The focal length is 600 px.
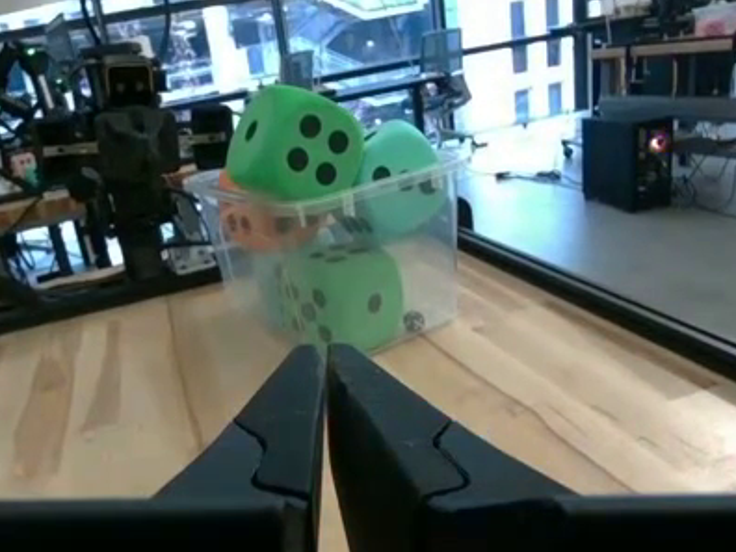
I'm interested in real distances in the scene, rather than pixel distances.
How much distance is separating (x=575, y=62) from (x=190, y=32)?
10.192 feet

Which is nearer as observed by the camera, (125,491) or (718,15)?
(125,491)

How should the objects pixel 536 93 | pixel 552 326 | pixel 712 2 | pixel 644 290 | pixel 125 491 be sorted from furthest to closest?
1. pixel 536 93
2. pixel 712 2
3. pixel 644 290
4. pixel 552 326
5. pixel 125 491

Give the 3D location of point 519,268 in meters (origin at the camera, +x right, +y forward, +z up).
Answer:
(0.152, 0.648, 0.008)

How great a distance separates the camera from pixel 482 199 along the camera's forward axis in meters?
4.16

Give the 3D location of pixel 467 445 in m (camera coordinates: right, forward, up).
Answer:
(0.011, 0.072, -0.020)

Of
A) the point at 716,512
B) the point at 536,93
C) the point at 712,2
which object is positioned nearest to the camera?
the point at 716,512

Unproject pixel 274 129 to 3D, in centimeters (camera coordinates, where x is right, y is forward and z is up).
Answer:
(-6.7, 42.3, 10.4)

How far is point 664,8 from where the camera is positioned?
3.72 metres

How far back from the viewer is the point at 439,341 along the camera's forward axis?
1.750ft

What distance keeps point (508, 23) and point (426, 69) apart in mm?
790

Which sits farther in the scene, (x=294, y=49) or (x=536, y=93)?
(x=536, y=93)

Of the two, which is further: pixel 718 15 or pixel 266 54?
pixel 266 54

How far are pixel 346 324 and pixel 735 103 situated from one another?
322.2 cm

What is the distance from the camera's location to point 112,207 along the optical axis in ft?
2.20

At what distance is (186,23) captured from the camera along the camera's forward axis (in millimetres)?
4570

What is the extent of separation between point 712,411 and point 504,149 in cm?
483.6

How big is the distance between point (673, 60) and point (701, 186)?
29.11 inches

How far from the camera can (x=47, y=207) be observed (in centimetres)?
155.1

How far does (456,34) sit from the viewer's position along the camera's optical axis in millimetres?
5144

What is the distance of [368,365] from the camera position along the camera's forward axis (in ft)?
0.32

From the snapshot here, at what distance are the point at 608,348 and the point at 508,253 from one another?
0.658 feet

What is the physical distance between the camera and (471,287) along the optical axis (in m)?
0.64
